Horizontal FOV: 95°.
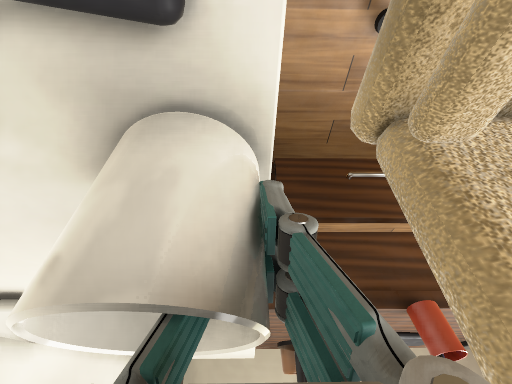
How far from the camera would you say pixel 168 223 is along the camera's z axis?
0.248 feet

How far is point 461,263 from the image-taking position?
218mm

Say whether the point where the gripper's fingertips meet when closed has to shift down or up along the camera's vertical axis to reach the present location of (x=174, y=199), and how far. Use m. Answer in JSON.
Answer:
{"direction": "up", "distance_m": 0.017}

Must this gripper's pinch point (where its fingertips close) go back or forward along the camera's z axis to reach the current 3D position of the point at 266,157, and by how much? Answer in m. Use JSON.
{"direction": "forward", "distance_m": 0.029}

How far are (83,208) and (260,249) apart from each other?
0.068 meters

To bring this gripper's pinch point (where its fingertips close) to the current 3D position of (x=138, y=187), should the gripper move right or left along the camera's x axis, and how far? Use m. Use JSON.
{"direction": "left", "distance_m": 0.040}

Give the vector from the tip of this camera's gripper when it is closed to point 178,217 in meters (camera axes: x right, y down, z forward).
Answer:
(-0.024, -0.011, -0.051)

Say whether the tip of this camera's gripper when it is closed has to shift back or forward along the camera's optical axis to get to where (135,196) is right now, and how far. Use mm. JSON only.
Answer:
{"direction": "back", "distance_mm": 48}

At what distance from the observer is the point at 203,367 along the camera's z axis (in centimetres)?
209.0

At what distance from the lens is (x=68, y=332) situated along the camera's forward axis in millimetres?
100

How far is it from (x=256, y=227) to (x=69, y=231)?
0.220 feet

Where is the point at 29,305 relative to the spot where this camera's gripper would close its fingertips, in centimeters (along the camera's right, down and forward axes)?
(-5.7, 1.0, -6.7)

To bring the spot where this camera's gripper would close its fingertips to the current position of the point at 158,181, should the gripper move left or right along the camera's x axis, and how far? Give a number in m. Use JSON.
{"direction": "left", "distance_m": 0.034}

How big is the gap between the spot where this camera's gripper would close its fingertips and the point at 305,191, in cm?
71.5

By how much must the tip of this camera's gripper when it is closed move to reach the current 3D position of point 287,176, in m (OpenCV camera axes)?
(0.118, -0.077, 0.738)

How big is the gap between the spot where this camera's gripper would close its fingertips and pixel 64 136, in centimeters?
12.7

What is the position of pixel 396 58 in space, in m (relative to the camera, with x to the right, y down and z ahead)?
(0.179, -0.170, 0.301)

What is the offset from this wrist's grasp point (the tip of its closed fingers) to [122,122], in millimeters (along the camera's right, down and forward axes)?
(-75, -60, 7)

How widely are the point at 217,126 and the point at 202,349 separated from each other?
11.5 centimetres

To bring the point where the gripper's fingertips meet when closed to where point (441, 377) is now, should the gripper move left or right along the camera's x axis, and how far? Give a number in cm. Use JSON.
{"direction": "right", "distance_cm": 3.1}
